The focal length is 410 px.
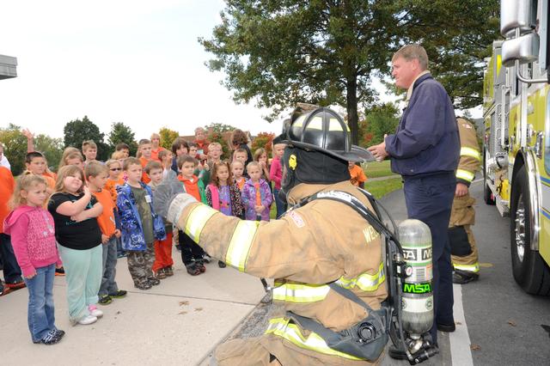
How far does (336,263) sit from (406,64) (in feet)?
7.29

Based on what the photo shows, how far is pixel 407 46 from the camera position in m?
3.27

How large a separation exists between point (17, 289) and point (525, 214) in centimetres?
564

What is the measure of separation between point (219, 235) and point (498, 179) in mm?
5954

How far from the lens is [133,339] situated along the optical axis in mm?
3566

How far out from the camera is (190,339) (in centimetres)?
352

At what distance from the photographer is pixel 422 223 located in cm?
231

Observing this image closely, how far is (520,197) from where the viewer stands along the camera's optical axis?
168 inches

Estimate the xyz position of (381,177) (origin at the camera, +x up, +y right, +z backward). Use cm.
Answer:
(27, 521, -2016)

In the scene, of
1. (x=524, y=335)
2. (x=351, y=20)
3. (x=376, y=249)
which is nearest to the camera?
(x=376, y=249)

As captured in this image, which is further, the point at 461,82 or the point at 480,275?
the point at 461,82

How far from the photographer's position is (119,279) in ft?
17.1

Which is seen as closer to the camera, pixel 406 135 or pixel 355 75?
pixel 406 135

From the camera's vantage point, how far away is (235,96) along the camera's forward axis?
59.0 ft

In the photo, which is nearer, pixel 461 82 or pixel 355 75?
pixel 355 75

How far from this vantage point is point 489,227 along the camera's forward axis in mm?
7543

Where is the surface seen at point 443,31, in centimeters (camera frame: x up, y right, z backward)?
(573, 638, -1552)

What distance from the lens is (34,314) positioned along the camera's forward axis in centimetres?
345

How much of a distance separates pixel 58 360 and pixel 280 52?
1351cm

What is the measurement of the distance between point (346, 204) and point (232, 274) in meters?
3.82

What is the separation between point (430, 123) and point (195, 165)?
367cm

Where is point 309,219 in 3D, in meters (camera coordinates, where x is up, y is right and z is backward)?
(-0.14, 0.13, -1.57)

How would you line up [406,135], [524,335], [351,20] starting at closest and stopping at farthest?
1. [406,135]
2. [524,335]
3. [351,20]
